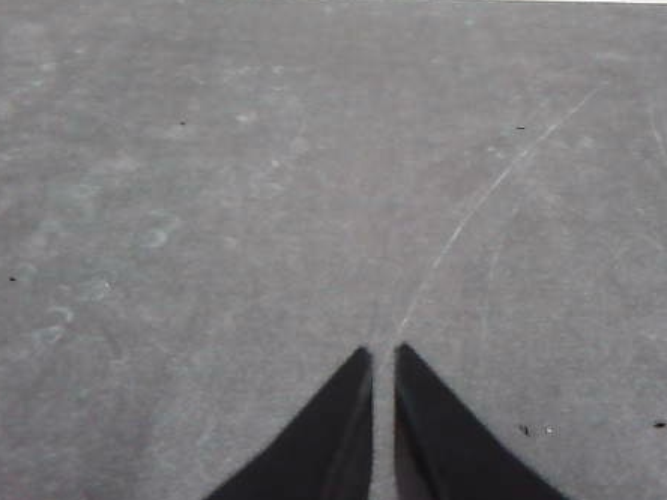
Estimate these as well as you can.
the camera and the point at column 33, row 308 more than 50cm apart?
No

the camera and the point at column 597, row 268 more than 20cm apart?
Yes

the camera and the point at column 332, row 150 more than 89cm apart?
No

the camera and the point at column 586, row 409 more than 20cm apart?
Yes

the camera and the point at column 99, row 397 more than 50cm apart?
No

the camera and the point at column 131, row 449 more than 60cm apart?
No

